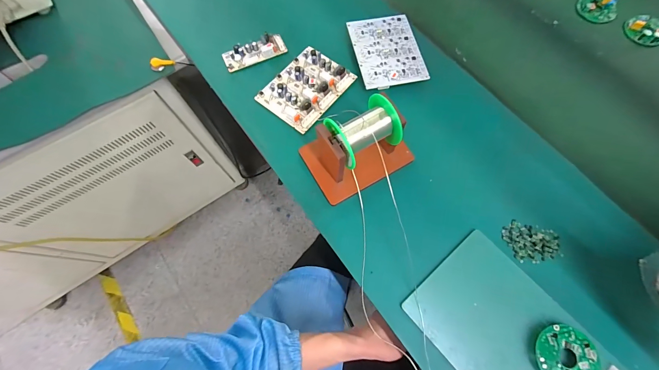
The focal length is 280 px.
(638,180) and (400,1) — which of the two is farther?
(400,1)

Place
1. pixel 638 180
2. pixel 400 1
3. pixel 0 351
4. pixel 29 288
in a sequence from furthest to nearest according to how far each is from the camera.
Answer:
pixel 0 351 > pixel 29 288 > pixel 400 1 > pixel 638 180

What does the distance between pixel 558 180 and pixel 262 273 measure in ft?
3.110

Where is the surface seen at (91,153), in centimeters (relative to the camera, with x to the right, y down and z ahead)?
(-50.7, -6.6, 59.8)

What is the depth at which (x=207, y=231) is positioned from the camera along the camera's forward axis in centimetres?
112.7

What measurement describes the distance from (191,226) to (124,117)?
655mm

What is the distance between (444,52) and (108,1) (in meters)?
0.680

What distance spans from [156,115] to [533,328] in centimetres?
76.0

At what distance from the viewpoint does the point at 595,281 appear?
351mm

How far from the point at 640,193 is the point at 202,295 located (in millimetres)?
1176

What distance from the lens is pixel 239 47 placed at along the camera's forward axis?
0.470 m

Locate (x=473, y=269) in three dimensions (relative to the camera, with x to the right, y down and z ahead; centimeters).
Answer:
(18.1, 10.7, 35.5)

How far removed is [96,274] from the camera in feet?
3.208

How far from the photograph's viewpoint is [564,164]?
0.399 m

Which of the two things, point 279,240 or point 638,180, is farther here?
point 279,240

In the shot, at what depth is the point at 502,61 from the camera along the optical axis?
477mm

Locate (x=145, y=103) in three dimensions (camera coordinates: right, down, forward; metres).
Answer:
(-0.378, -0.167, 0.576)

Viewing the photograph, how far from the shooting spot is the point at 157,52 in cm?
56.4

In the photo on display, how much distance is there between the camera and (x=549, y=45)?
1.575ft

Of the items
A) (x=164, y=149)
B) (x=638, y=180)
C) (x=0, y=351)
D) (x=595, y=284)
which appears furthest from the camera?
(x=0, y=351)

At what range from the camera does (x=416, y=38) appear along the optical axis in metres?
0.470

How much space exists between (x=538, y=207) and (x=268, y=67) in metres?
0.462
